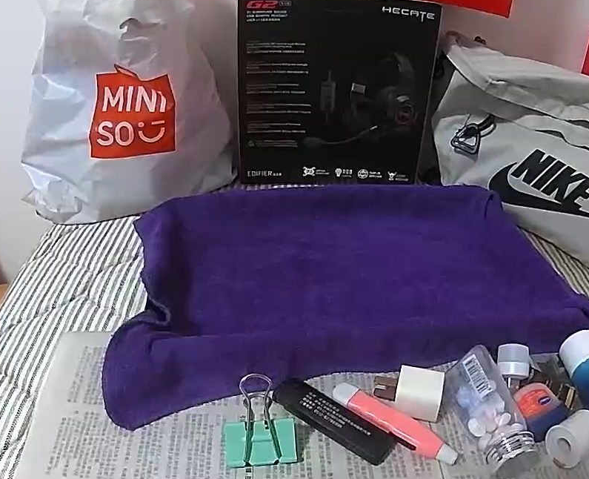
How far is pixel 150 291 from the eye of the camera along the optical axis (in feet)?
1.04

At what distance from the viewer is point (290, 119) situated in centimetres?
50.6

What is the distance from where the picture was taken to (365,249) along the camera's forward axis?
16.64 inches

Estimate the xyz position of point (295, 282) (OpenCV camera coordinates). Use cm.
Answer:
(0.1, 3.6, 37.9)

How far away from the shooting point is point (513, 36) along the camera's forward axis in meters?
0.52

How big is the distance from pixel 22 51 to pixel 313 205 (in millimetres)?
480

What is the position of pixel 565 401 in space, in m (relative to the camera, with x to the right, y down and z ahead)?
(0.192, 0.103, 0.264)

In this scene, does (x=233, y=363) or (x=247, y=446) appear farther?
(x=233, y=363)

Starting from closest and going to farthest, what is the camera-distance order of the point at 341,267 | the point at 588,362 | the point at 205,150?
the point at 588,362, the point at 341,267, the point at 205,150

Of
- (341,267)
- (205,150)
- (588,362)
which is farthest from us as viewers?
(205,150)

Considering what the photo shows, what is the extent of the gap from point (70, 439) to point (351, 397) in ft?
0.61

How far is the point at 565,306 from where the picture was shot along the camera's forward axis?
31.5cm

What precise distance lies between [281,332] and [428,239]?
222mm

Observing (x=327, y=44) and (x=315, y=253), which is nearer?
(x=315, y=253)

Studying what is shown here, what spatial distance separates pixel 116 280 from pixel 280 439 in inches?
9.15

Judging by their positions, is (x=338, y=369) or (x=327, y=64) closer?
(x=338, y=369)

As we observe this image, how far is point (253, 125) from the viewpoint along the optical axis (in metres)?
0.51

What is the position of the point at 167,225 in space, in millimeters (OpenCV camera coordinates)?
(-114, -16, 406)

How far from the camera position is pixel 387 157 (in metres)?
0.53

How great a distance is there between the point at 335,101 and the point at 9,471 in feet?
1.51

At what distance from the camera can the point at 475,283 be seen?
0.38 metres

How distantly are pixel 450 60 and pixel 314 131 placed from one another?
6.91 inches

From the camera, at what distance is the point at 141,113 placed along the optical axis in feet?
1.34
